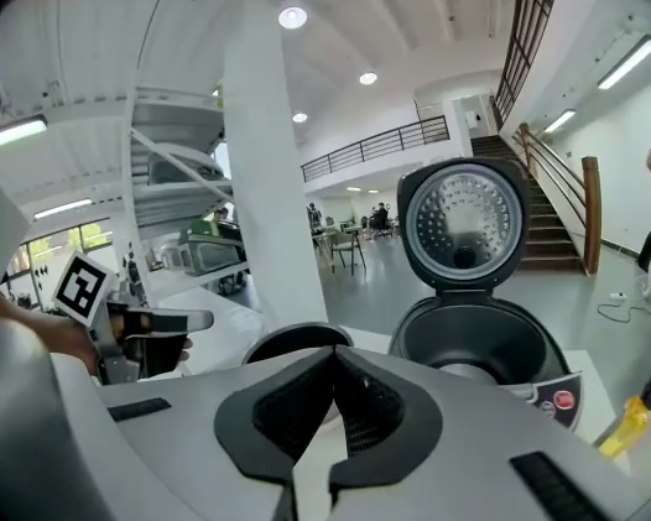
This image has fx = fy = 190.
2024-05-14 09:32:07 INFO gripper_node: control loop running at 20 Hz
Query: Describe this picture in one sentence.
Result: A wide-angle view from a gripper with dark jaws shows a table with an open-lidded appliance, a hand holding a device with a black-and-white marker, and a large white room with a staircase behind.
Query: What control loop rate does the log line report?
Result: 20 Hz
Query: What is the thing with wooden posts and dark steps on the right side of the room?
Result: A staircase.
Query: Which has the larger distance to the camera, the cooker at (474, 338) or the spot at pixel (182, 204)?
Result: I'd go with the spot at pixel (182, 204).
